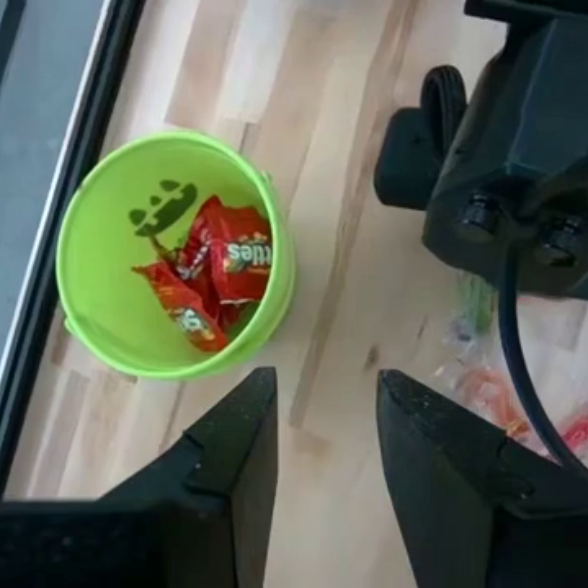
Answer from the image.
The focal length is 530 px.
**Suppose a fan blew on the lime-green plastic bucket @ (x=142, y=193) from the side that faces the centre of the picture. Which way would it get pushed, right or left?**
left

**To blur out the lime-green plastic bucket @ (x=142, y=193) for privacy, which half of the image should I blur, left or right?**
left

